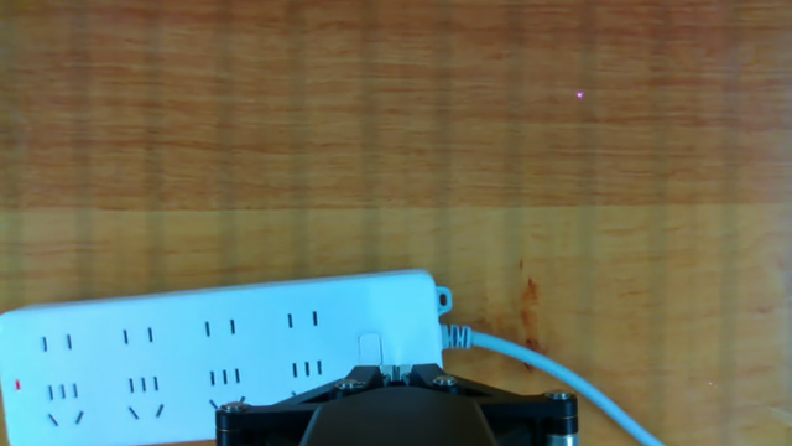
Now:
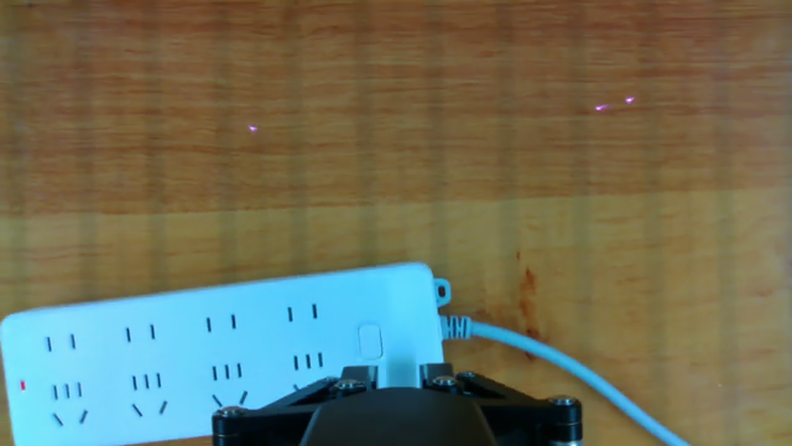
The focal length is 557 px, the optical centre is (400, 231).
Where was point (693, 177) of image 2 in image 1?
[701, 191]
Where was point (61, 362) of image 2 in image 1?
[57, 362]
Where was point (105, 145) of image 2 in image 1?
[102, 138]
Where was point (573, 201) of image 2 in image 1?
[579, 211]
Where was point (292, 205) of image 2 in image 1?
[294, 205]
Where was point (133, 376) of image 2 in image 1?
[129, 378]
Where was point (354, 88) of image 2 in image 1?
[360, 88]
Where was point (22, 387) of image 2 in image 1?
[17, 386]
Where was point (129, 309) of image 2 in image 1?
[126, 310]
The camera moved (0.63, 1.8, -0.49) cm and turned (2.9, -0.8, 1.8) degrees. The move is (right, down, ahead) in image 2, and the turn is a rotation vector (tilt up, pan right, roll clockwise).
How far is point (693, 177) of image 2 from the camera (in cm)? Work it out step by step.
Same point in image 1: (701, 191)
Lens distortion: small
With the camera's turn undone = (701, 191) rotated by (-2.9, 0.8, -1.8) degrees = (709, 209)
Shift in y = 209 - 177 = 32 px
Pixels from centre = 209 - 231 = -22 px
Depth = (focal length × move down - pixels from centre × move ahead) / shift = (557 × 1.8 - (-22) × (-0.49)) / 32 = (1002.6 - 10.78) / 32 = 991.82 / 32 = 31.0 cm
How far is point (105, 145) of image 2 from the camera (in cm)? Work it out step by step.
Same point in image 1: (102, 138)
Lens distortion: small
With the camera's turn undone = (102, 138) rotated by (-2.9, 0.8, -1.8) degrees = (112, 176)
Shift in y = 176 - 145 = 31 px
Pixels from centre = 176 - 231 = -55 px
Depth = (focal length × move down - pixels from centre × move ahead) / shift = (557 × 1.8 - (-55) × (-0.49)) / 31 = (1002.6 - 26.95) / 31 = 975.65 / 31 = 31.5 cm
